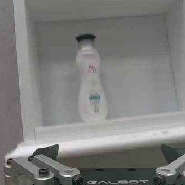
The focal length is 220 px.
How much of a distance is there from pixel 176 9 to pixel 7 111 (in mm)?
368

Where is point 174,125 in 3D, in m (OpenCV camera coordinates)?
(0.123, 0.049, 0.324)

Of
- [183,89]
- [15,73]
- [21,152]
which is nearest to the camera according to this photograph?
[21,152]

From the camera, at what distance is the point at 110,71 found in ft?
1.441

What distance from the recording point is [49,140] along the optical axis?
31.8 cm

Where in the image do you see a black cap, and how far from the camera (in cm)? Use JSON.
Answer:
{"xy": [86, 37], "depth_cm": 38.1}

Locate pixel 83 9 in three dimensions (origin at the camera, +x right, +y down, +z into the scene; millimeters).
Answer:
(-17, -153, 413)

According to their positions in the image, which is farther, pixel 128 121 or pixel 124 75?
pixel 124 75

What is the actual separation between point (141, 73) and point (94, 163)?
19.9 centimetres

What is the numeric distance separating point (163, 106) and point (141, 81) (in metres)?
0.065

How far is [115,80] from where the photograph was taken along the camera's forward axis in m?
0.437

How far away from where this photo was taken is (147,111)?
1.411 ft

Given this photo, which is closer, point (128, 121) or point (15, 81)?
point (128, 121)

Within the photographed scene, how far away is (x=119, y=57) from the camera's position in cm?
44.4

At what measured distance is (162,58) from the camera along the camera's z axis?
450 mm

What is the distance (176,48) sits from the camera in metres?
0.421

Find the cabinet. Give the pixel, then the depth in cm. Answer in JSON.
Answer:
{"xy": [22, 44], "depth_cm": 34.3}

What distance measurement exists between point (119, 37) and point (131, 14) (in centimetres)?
5.2

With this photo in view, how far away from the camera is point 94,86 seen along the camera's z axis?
0.360m
